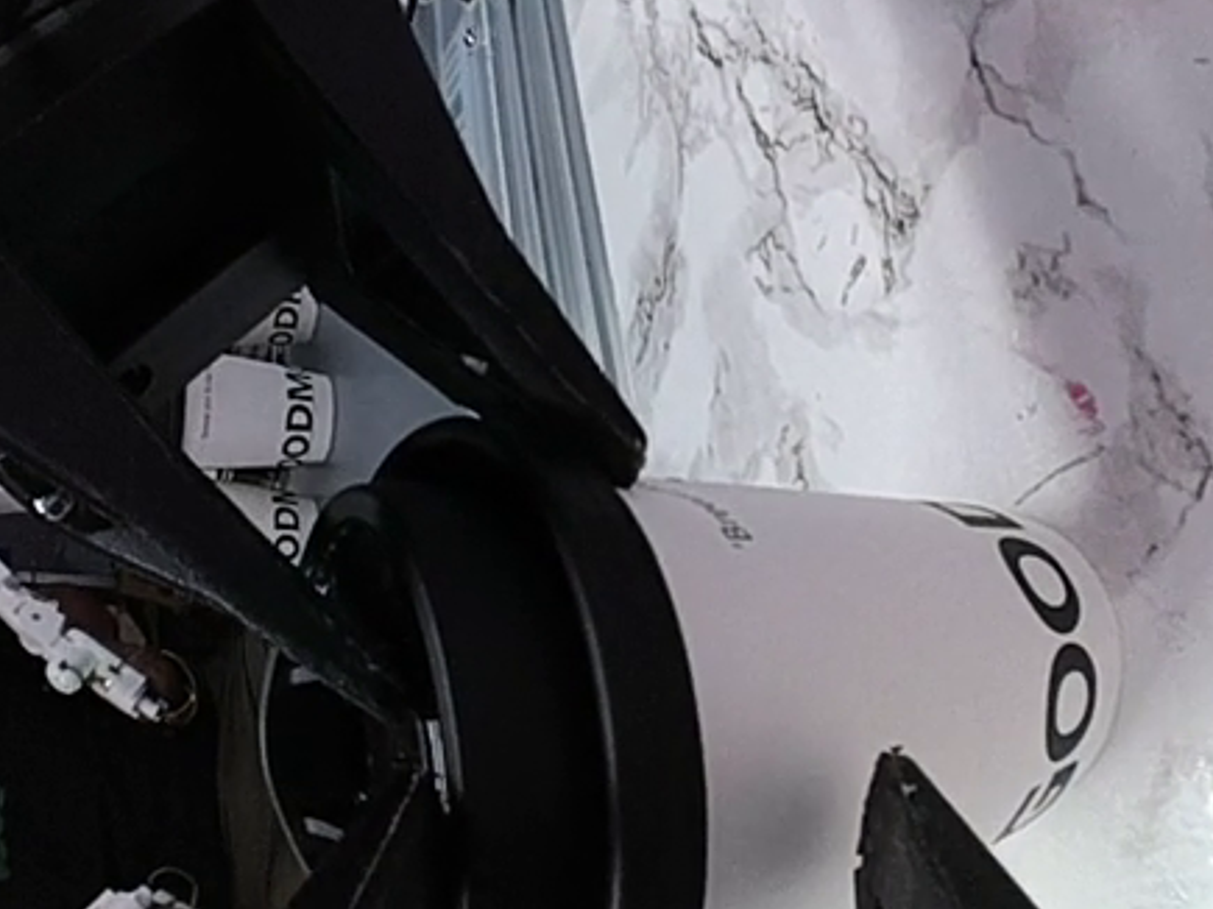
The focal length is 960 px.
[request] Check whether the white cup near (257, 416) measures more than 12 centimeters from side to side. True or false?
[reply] false
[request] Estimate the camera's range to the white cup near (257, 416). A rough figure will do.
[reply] 23 inches
